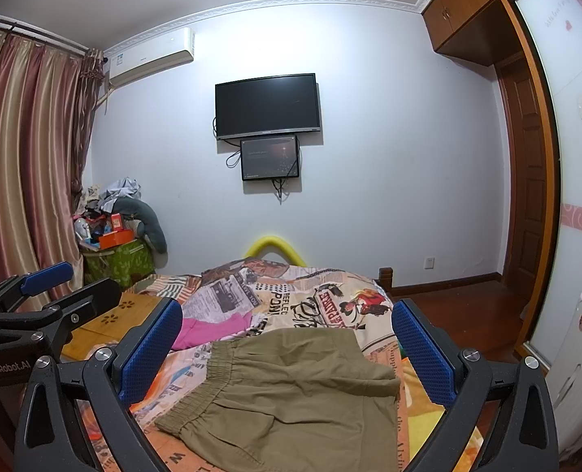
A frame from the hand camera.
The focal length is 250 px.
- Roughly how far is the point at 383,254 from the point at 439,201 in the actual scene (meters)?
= 0.62
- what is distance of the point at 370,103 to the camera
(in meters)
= 1.58
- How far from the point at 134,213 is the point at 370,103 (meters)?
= 1.95
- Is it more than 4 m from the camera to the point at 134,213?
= nope
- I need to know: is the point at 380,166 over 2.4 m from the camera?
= nope
